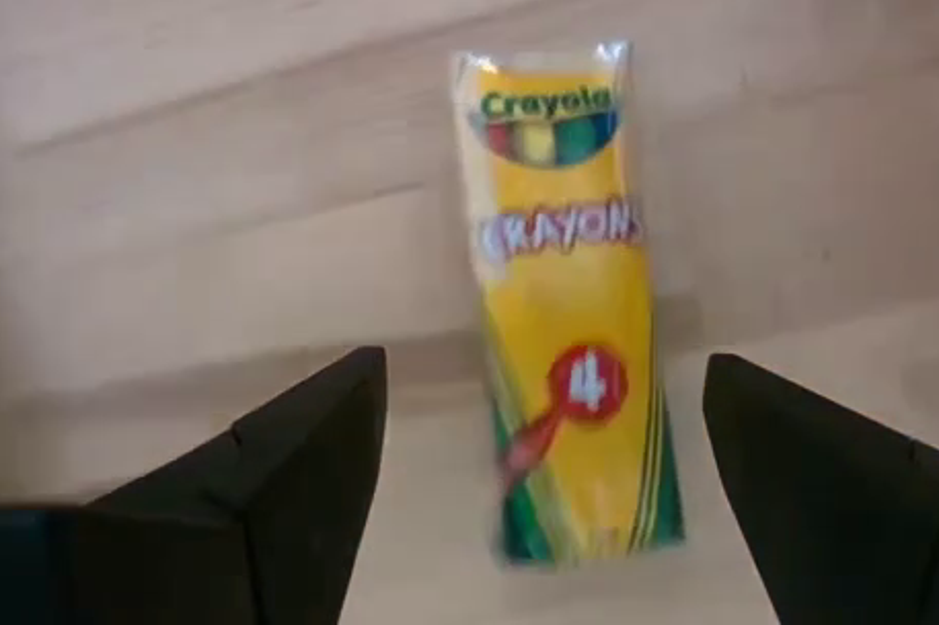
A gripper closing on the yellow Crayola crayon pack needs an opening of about 32 millimeters.
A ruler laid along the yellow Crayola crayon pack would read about 96 millimeters.
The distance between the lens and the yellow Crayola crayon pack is 123 millimeters.
